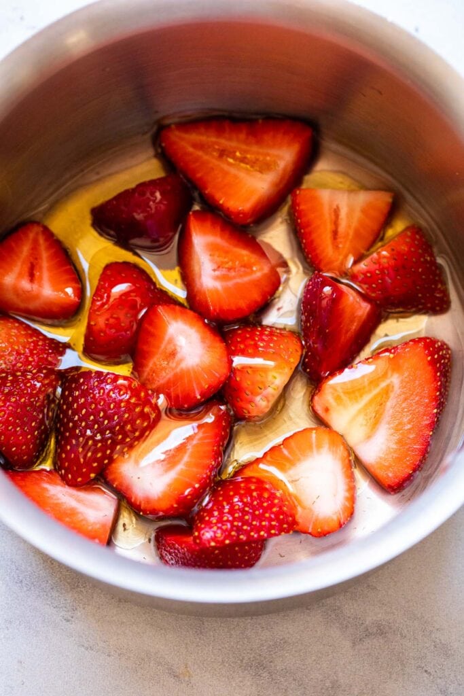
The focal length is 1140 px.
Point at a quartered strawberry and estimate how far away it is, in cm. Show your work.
Pixel: (388, 407)
Opposite edges: (361, 461), (425, 338)
Size in pixels = sqrt((425 - 361)^2 + (461 - 338)^2) = 139 px
True size: about 3.3 cm
Depth = focal length * true size / size in pixels = 1140 * 3.3 / 139 = 27.1 cm
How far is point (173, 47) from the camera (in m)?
0.263
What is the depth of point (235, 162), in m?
0.284
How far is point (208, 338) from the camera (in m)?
0.272
